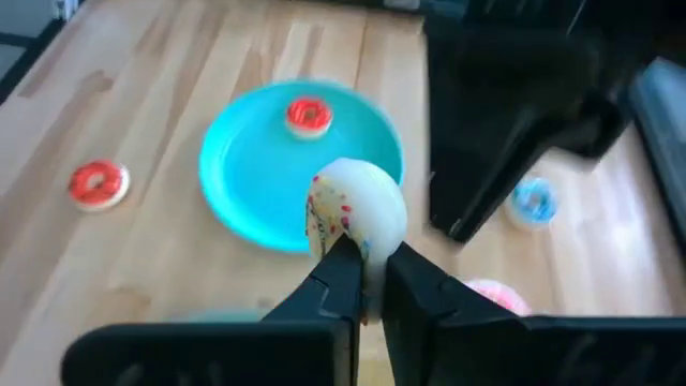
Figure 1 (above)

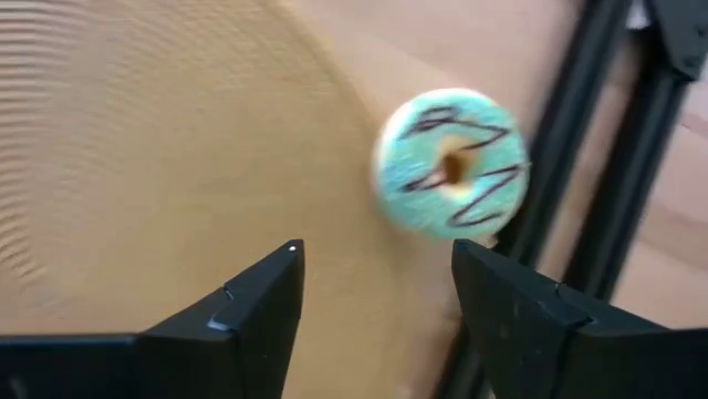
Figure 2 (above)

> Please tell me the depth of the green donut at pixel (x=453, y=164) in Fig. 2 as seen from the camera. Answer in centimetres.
20.9 cm.
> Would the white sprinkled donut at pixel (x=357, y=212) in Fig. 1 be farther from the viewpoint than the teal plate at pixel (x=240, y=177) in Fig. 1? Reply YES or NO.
NO.
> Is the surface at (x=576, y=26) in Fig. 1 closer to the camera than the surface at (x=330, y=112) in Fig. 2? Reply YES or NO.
YES.
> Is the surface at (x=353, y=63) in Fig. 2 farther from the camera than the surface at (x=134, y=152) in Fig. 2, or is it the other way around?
The surface at (x=353, y=63) in Fig. 2.
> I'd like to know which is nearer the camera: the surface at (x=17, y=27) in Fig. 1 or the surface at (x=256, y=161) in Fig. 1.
The surface at (x=256, y=161) in Fig. 1.
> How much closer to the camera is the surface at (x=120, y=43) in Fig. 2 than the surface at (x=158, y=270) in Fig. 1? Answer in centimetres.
12.2 cm.
